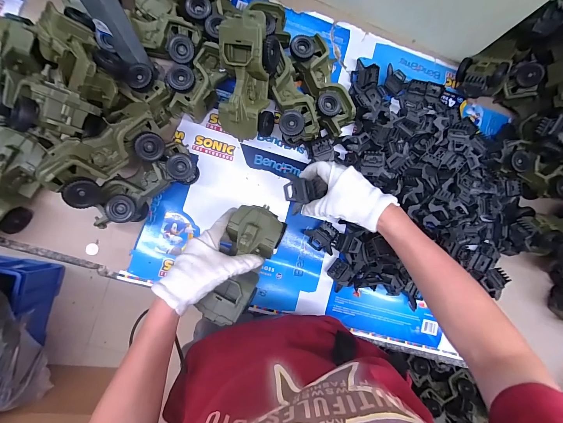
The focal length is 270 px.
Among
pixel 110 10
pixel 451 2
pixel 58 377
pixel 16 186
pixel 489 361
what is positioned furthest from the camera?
pixel 58 377

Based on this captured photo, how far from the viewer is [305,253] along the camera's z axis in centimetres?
53.6

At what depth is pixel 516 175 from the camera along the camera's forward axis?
579 mm

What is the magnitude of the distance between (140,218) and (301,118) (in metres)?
0.335

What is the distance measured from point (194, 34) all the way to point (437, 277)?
1.732ft

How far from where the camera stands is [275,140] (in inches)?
21.48

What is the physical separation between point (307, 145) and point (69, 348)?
122.3cm

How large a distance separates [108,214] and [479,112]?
0.775m

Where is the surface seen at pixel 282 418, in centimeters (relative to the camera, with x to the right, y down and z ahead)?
(0.1, 16.5, 21.5)

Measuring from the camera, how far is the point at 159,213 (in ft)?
1.663

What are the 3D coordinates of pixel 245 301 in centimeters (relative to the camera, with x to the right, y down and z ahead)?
(-5.2, 13.1, 39.1)

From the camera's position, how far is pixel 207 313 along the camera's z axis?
39.1cm

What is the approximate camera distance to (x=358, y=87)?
555 mm

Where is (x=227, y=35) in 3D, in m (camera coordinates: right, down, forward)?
(-0.084, -0.272, 0.418)

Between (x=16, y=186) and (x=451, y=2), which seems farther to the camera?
(x=451, y=2)

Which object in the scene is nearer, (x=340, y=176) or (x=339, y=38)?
(x=340, y=176)

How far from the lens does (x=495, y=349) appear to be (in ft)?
0.964

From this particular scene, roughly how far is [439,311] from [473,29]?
553 mm

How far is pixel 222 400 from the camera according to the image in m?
0.244

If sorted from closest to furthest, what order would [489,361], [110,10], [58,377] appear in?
[489,361] < [110,10] < [58,377]

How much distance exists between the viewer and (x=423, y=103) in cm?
56.5

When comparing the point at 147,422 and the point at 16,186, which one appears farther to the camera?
the point at 16,186

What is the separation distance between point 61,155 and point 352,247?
0.474m
